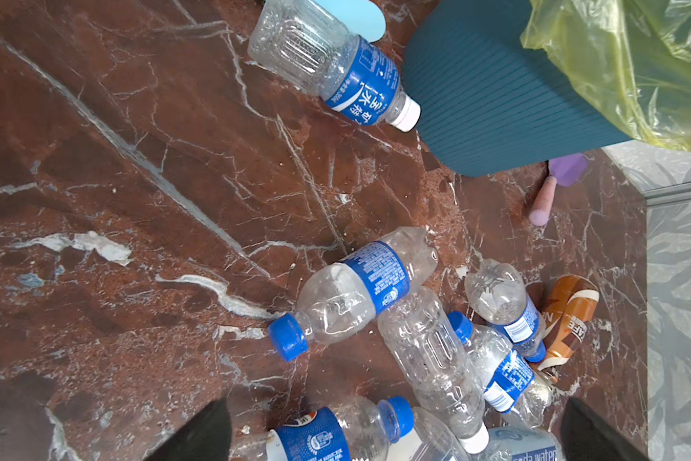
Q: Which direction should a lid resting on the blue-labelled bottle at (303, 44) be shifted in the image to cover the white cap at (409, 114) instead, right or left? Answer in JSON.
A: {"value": "right"}
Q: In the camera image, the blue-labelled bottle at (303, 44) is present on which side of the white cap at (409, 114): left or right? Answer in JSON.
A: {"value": "left"}
